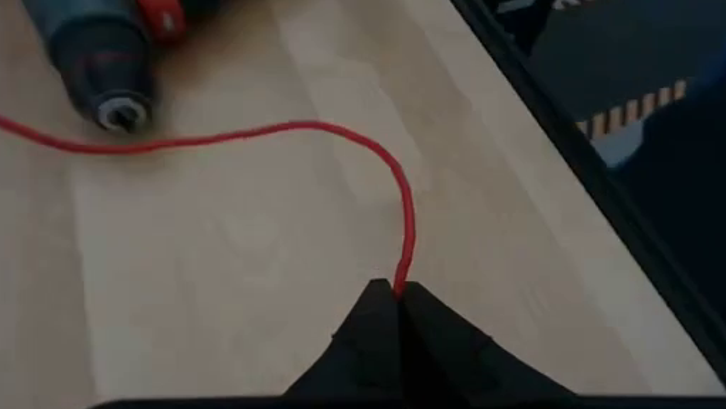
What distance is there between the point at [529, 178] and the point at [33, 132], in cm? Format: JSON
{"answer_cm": 25.8}

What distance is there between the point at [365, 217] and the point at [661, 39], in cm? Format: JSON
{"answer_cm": 173.0}

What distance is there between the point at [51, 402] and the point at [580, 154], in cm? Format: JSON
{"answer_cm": 27.1}

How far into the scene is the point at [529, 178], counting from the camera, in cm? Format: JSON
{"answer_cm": 24.1}

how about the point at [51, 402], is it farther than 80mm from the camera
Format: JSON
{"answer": true}

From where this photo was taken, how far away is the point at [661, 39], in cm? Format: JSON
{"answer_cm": 153.5}

